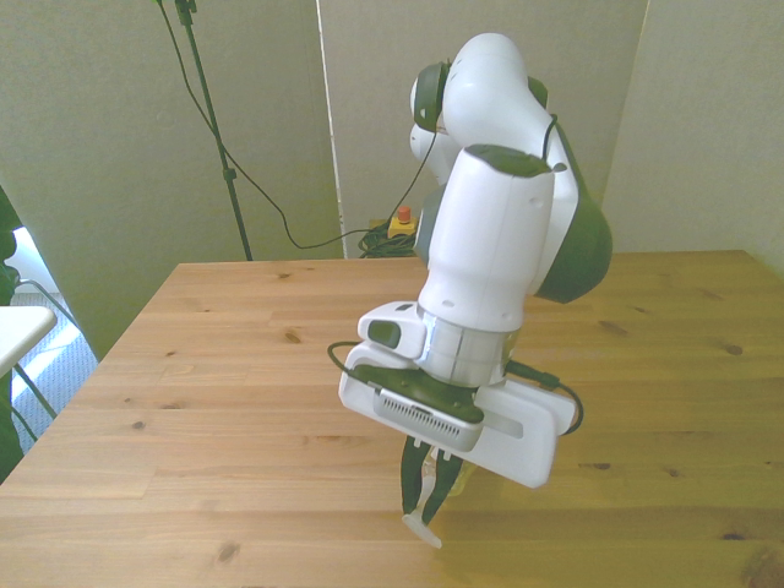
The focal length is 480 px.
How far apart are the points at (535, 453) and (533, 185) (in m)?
0.209
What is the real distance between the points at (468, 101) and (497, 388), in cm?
35.0
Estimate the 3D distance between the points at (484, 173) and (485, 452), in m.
0.227
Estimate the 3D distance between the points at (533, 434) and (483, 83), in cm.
39.7
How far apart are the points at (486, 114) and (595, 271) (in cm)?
23.8
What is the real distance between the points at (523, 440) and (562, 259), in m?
0.160
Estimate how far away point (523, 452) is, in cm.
38.8
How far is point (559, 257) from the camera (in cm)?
42.6
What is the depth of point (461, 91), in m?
0.568
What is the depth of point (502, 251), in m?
0.344
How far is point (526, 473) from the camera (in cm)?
39.0
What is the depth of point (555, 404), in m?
0.383
